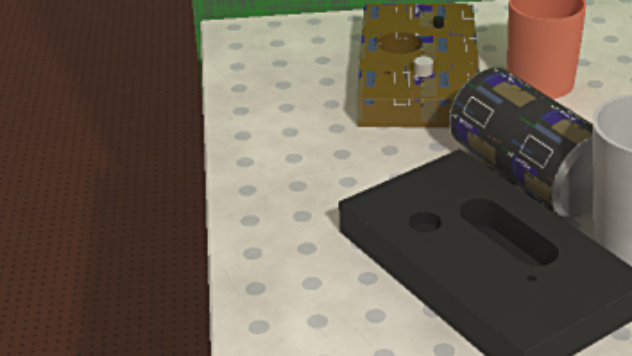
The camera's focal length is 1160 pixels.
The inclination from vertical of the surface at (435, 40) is 90 degrees.
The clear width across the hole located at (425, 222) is 1 inch.
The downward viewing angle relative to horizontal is 35 degrees.
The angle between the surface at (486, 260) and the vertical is 90 degrees.
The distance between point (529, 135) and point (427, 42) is 8 inches.
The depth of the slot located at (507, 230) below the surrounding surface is 1 inch.
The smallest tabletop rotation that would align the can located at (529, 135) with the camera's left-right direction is 57 degrees.
